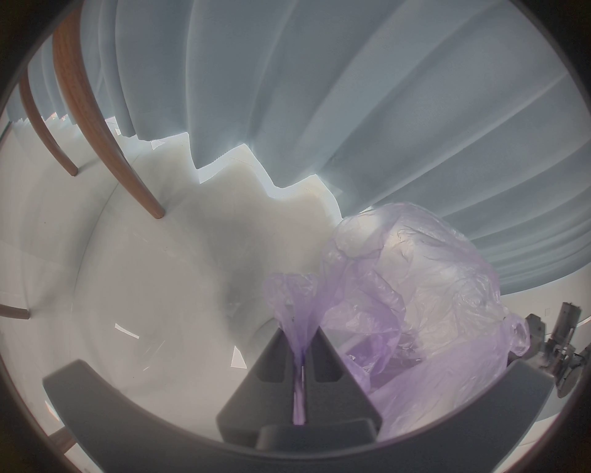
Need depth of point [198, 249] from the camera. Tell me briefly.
The camera is 289 millimeters from point [198, 249].

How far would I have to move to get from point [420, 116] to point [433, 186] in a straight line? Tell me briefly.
Roughly 185 millimeters in a straight line.

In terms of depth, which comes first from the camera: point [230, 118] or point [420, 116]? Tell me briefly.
Point [420, 116] is nearer.

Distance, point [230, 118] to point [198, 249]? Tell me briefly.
~265 millimeters

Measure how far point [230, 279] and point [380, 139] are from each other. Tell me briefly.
Looks like 405 millimeters.

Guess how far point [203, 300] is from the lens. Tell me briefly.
It's about 266 millimeters away.

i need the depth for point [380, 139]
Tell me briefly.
Maybe 258 millimeters.

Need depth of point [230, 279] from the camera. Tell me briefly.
It's about 299 millimeters away.

